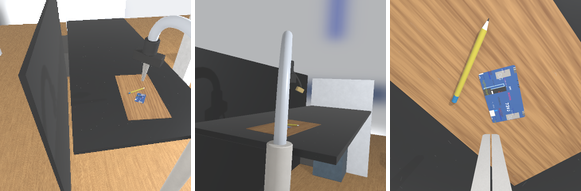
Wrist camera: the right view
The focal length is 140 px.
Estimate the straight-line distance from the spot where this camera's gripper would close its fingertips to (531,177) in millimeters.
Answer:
235

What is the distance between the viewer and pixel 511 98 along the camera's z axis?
211 millimetres

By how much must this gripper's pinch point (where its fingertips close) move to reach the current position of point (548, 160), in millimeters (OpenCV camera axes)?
(113, 89, 150)

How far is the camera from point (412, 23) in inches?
7.11

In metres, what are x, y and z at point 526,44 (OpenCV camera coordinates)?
(0.054, -0.067, 0.181)

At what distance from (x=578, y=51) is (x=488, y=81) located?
0.410ft

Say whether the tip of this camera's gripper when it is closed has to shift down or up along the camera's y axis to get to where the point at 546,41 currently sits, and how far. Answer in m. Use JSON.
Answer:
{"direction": "up", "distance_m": 0.100}

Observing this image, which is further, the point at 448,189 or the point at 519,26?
the point at 448,189

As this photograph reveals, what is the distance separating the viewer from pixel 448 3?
169 millimetres

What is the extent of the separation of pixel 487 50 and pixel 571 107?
0.152m

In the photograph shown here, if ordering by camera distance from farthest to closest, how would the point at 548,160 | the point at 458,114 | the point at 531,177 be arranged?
1. the point at 531,177
2. the point at 548,160
3. the point at 458,114

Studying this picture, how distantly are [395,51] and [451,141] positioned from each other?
17.3 cm

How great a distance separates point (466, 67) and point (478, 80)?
0.089 feet

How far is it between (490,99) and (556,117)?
109 millimetres

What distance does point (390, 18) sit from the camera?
0.591 feet

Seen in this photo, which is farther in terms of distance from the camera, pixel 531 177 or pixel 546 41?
pixel 531 177

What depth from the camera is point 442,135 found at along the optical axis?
0.825ft

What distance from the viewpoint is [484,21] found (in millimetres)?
174

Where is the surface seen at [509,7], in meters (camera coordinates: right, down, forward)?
(0.029, -0.106, 0.166)

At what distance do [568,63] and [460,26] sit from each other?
15.1 centimetres

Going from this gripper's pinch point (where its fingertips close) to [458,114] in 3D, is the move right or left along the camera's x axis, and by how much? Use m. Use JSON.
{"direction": "left", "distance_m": 0.049}

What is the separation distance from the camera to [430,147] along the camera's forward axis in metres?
0.265

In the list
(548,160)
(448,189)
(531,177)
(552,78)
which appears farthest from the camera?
(448,189)

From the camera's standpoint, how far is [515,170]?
10.60 inches

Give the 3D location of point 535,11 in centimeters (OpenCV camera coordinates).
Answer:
(6.0, -10.1, 16.6)

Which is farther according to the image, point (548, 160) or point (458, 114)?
point (548, 160)

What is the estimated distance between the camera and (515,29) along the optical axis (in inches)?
6.87
